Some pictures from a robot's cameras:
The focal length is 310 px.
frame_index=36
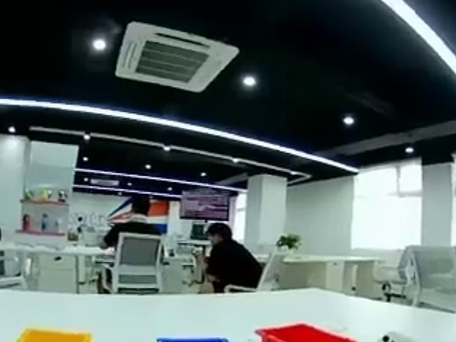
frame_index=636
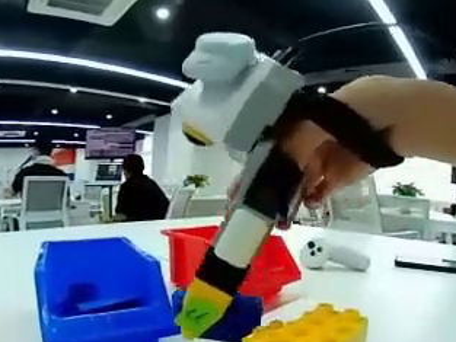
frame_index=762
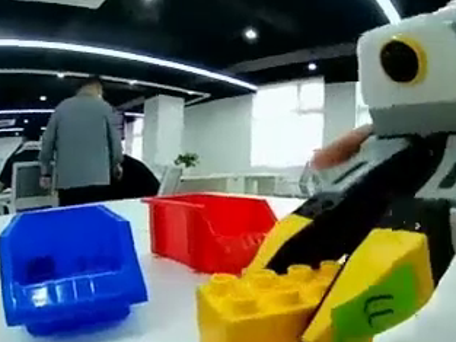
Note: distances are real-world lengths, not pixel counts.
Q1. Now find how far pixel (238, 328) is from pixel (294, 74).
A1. 5.45 m.

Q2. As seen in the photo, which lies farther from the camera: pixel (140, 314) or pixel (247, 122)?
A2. Pixel (247, 122).

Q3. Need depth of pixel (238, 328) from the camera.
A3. 0.08 m.

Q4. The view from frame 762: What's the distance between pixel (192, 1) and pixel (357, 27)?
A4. 1.97 m.

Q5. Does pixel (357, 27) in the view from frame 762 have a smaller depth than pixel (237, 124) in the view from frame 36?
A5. Yes.

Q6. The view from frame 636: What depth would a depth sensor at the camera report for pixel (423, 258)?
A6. 0.57 m.

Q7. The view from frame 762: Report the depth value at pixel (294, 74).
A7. 5.11 m.

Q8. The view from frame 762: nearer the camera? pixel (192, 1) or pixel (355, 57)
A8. Pixel (192, 1).

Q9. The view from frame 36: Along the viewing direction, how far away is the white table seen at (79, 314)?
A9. 0.70 m.

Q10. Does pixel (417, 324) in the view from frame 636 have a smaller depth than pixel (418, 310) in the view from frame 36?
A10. Yes.

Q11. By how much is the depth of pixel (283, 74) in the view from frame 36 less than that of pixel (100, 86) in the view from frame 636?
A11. 1.71 m.

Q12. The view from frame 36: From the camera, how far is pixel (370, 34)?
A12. 2.26 m.

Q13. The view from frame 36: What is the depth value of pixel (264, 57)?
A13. 2.86 m.

